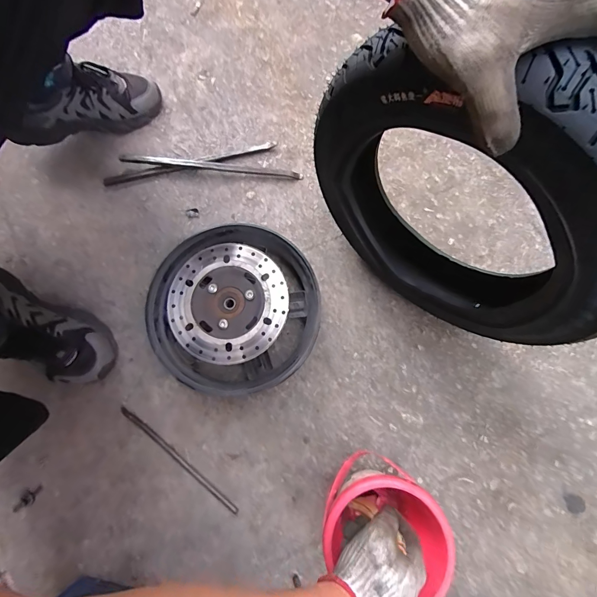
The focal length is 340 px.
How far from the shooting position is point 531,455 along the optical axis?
536 mm

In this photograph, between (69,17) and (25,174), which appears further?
(25,174)

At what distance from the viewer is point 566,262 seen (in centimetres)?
29.2

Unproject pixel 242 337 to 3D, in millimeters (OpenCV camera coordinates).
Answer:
(-79, 56, 483)

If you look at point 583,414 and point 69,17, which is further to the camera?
point 583,414

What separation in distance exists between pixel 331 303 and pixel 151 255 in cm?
34.9

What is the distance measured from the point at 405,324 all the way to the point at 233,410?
1.073 ft

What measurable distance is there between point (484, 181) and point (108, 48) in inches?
33.23

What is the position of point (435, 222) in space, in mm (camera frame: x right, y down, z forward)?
(253, -141, 623)

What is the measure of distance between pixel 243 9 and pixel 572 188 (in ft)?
2.682

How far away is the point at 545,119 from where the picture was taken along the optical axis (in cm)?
22.2

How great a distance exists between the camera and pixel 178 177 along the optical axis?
2.157ft

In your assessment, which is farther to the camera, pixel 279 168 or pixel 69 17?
pixel 279 168

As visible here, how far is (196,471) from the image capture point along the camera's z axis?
21.63 inches

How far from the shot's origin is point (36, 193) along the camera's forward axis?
67.6cm

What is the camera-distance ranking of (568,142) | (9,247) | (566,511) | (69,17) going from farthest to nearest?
(9,247) → (566,511) → (69,17) → (568,142)

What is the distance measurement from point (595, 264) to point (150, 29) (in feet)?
3.041

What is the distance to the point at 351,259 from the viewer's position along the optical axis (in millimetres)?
607

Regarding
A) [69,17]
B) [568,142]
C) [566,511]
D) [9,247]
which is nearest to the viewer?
[568,142]

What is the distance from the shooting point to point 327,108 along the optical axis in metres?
0.367

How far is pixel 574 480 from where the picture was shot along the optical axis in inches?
20.81

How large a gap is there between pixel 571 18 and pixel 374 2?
70.5 centimetres

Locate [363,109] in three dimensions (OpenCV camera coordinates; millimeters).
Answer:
(63, -183, 326)
